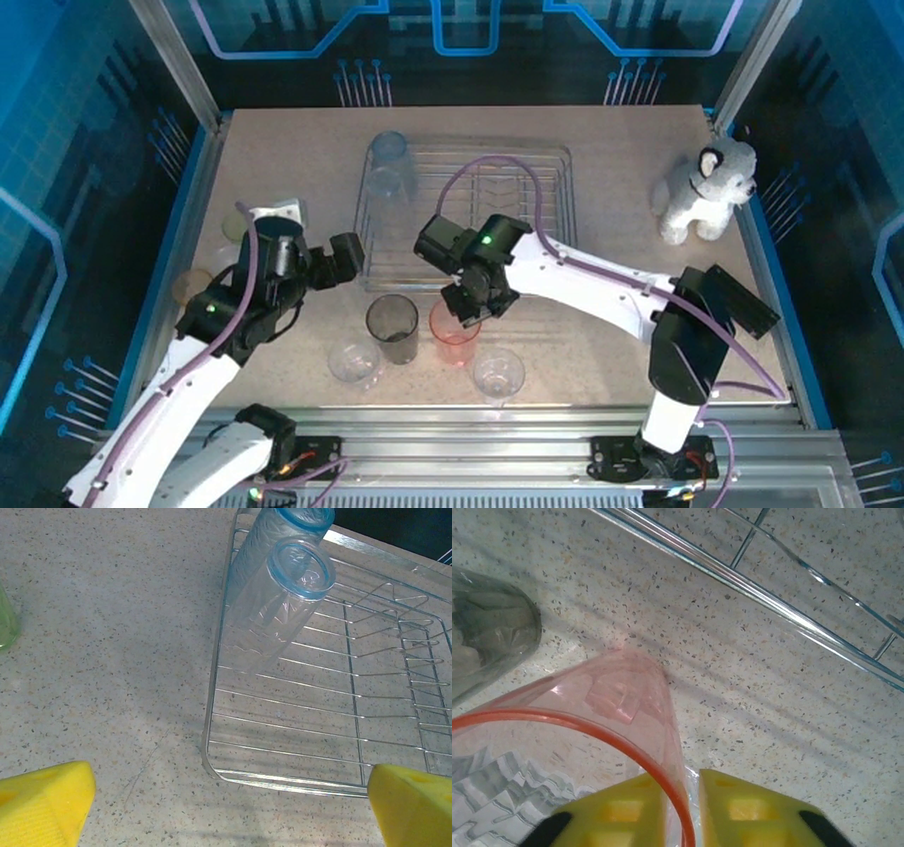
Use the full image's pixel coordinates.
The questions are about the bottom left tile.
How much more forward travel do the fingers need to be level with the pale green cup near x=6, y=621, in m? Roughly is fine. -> 0.18 m
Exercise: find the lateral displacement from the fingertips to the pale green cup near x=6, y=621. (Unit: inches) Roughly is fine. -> left: 8 in
